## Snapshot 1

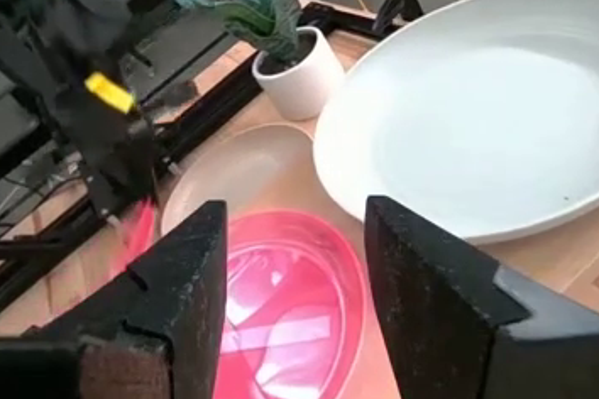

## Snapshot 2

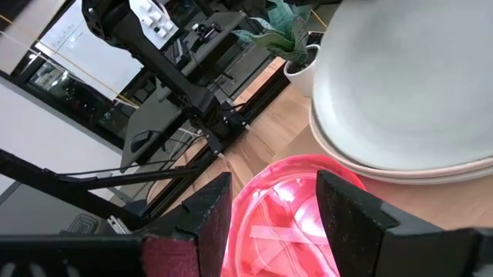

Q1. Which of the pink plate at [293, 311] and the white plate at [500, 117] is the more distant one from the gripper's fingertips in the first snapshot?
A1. The white plate

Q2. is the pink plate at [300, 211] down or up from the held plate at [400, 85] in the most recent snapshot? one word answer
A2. Down

